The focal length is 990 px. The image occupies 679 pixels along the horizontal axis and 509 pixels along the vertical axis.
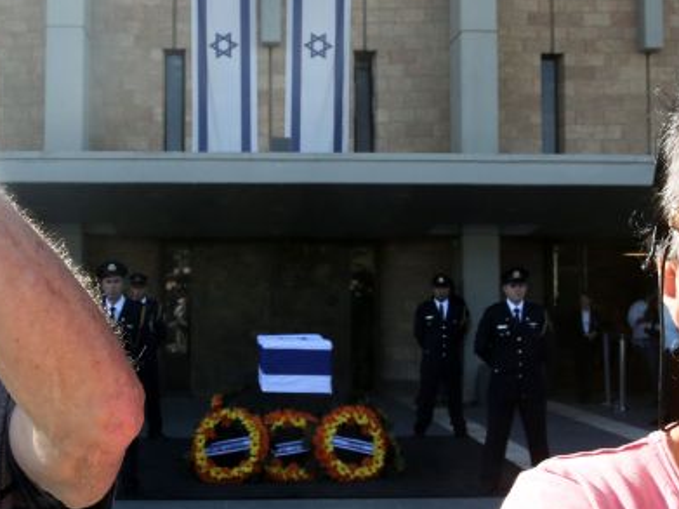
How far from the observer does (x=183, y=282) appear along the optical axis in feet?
58.2

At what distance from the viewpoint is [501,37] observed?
1629 centimetres

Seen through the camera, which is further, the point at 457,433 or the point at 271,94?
the point at 271,94

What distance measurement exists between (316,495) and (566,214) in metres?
8.57

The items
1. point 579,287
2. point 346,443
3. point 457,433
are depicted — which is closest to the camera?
point 346,443

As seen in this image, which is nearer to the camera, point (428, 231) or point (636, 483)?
point (636, 483)

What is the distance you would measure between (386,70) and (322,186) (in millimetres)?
3664

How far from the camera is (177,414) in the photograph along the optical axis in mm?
14700

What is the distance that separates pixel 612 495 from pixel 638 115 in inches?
634

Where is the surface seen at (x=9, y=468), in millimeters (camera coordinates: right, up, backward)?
(-540, -349, -1600)

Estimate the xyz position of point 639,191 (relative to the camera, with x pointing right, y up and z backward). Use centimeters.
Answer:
(416, 87, -1410)

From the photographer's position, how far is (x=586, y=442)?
1114cm

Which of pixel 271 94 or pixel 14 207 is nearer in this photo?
pixel 14 207

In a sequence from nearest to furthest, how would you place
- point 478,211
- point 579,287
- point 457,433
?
point 457,433
point 478,211
point 579,287

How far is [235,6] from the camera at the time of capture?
50.6 ft

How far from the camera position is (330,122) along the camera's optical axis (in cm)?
1530

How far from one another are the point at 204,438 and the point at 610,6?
11275 mm

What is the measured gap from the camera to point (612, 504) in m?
1.40

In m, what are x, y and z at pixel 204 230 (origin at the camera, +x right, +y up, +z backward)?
(-2.32, 0.41, -16.83)

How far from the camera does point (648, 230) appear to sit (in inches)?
72.4

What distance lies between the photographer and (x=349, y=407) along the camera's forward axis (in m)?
8.87

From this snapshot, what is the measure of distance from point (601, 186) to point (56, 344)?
13.1 m

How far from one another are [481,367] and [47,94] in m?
7.67
